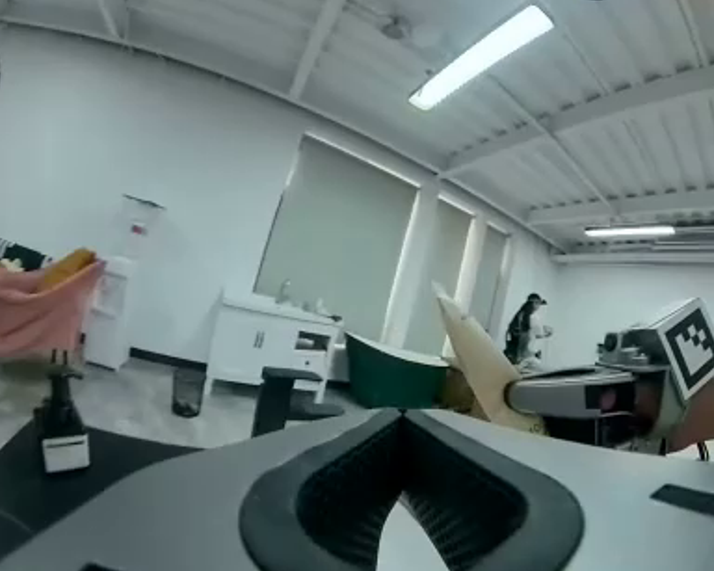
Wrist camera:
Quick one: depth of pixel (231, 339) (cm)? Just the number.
222

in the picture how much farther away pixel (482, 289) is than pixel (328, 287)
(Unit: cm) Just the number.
92

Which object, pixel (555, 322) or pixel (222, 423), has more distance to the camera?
pixel (555, 322)

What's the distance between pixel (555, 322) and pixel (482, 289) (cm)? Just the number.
189

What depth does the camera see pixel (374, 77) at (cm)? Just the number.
222

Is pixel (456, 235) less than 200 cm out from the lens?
nope

